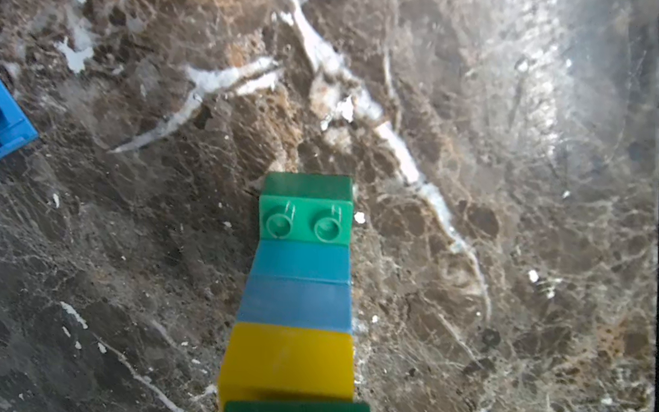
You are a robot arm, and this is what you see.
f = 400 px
<question>Estimate the distance between the camera and the spot at <648, 322>. Give it in centimetres. A rough figure will do.</question>
<answer>Around 18 cm.</answer>
<question>Measure how far the spot at <515, 6> and the spot at <558, 196> are from each other. Give it in centimetres. A rough figure will do.</question>
<answer>6 cm or so.</answer>
<question>how far is it the spot at <649, 137> to the spot at <648, 322>
Give it in centimetres. A rough figure will do.</question>
<answer>That's roughly 8 cm.</answer>
<question>Which lies at the greater depth: the spot at <515, 6> or the spot at <452, 175>?</question>
<answer>Farther: the spot at <452, 175></answer>
